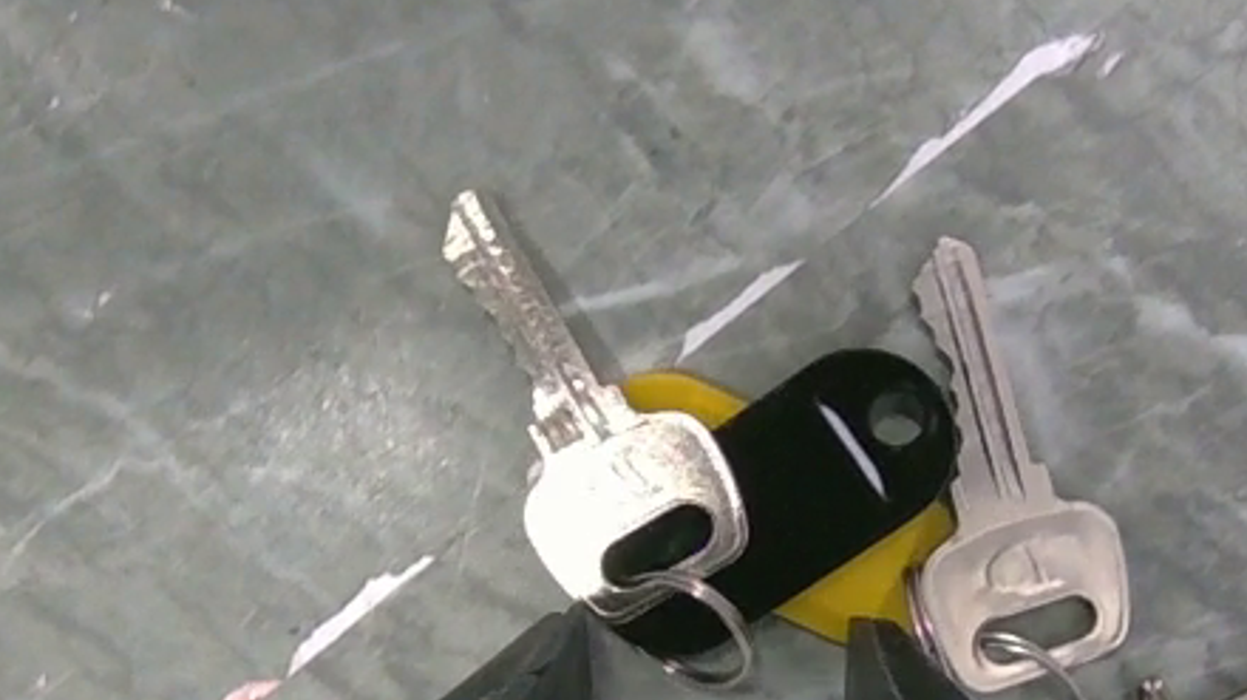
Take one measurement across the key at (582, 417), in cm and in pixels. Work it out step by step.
Actual size ≈ 5.0 cm
Edge pixels: (459, 194), (666, 569)
Size in the image = √((666 − 459)² + (569 − 194)²) = 428 px
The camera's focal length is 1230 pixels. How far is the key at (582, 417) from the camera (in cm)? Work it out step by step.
Depth = focal length × actual size ÷ size in the image = 1230 × 5.0 ÷ 428 = 14.4 cm
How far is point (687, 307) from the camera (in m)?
0.146
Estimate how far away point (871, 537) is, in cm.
14.3
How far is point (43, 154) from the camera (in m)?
0.145
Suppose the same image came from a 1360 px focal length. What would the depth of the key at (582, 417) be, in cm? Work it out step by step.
Depth = focal length × actual size ÷ size in the image = 1360 × 5.0 ÷ 428 = 15.9 cm
